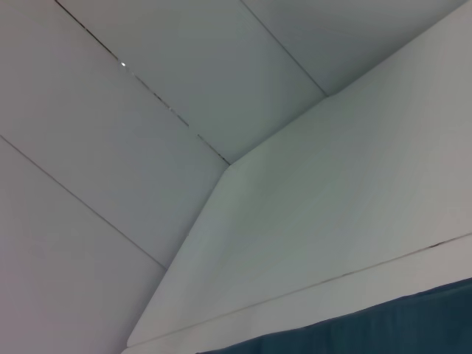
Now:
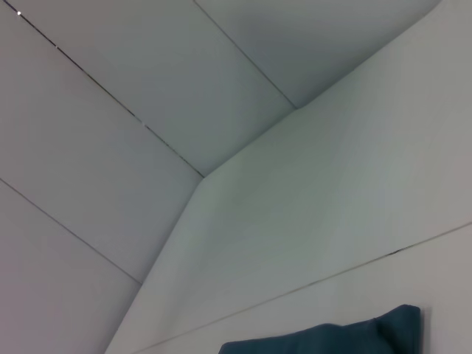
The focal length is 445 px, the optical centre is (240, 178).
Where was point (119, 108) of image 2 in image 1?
[147, 92]
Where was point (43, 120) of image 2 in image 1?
[72, 103]
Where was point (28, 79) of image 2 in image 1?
[58, 61]
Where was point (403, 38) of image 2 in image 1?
[443, 24]
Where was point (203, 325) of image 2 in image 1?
[230, 312]
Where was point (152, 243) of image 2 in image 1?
[177, 229]
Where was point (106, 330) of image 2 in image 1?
[131, 313]
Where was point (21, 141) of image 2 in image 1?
[51, 123]
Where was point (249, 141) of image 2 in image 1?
[277, 129]
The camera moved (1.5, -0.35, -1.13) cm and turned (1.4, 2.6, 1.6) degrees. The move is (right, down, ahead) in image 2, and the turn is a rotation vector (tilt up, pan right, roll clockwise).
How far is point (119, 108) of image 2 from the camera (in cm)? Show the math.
Match in image 1: (147, 92)
Lens distortion: small
With the camera's turn undone = (147, 92) rotated by (-1.4, -2.6, -1.6) degrees = (124, 105)
Shift in x = 124 - 119 = 5 px, too small to triangulate
Depth by eye ~ 120.8 cm
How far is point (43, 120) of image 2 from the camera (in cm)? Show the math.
Match in image 1: (72, 103)
Lens distortion: small
With the camera's turn undone = (72, 103) rotated by (-1.4, -2.6, -1.6) degrees = (47, 118)
Shift in x = 47 - 43 = 4 px, too small to triangulate
Depth by eye ~ 105.1 cm
